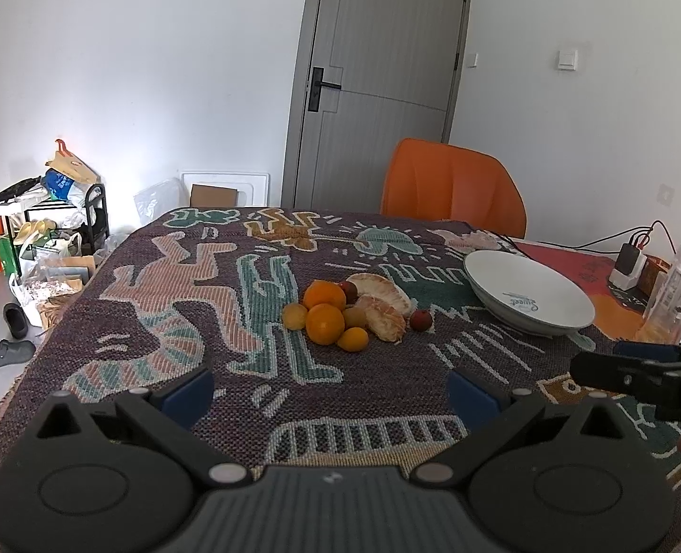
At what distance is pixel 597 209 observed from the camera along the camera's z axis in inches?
36.19

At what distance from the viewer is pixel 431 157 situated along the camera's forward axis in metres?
0.949

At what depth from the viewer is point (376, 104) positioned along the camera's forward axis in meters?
1.701

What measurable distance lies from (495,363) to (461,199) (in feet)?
2.499

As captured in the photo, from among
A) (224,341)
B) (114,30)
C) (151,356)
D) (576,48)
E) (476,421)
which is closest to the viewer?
(476,421)

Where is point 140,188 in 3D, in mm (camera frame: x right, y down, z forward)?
(-1072, -483, 1640)

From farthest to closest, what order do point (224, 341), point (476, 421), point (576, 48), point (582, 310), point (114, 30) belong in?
point (114, 30)
point (576, 48)
point (582, 310)
point (224, 341)
point (476, 421)

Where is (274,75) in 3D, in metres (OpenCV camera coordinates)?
(-0.323, -1.003, 1.528)

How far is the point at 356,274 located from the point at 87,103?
186.1cm

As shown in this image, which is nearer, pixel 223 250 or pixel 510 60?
pixel 223 250

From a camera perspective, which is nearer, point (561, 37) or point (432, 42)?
point (561, 37)

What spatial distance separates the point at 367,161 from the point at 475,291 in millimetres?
1554

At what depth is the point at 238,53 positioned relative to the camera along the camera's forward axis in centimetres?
143.7

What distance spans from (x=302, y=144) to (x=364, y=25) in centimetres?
73.4

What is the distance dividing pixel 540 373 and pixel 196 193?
1.751 meters

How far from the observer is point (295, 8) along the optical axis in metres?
1.372

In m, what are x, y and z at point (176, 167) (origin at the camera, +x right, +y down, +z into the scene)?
(-0.855, -0.576, 1.642)

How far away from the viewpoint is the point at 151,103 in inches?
57.15

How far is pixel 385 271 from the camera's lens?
1.541 feet

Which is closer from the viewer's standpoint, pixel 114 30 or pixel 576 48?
pixel 576 48

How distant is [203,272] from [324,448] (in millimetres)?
273

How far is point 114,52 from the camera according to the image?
49.36 inches

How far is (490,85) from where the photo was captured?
56.12 inches
